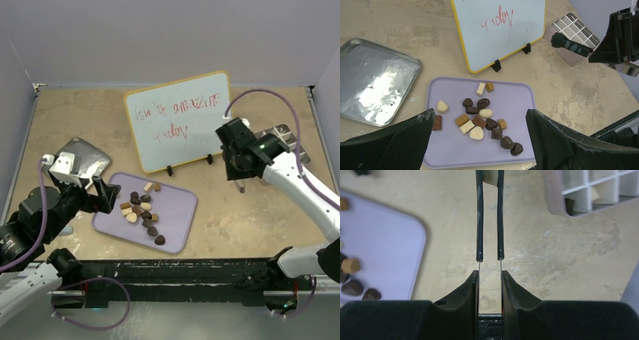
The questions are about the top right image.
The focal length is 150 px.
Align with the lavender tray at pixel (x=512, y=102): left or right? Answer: right
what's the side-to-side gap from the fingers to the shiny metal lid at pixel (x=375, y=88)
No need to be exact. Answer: 0.27 metres left
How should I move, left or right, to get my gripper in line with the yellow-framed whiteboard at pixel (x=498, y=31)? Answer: right
